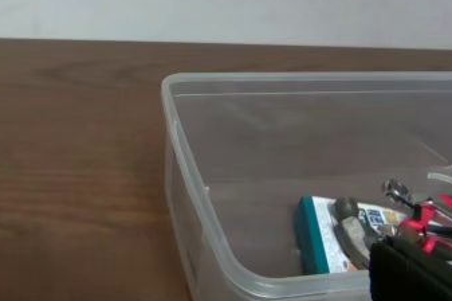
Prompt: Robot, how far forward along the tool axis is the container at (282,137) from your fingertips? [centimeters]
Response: Around 25.1 centimeters forward.

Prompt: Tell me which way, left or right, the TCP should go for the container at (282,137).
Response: My answer: right.

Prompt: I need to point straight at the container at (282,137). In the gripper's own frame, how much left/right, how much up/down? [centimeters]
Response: It's 10.3 centimeters right and 11.7 centimeters down in the gripper's frame.

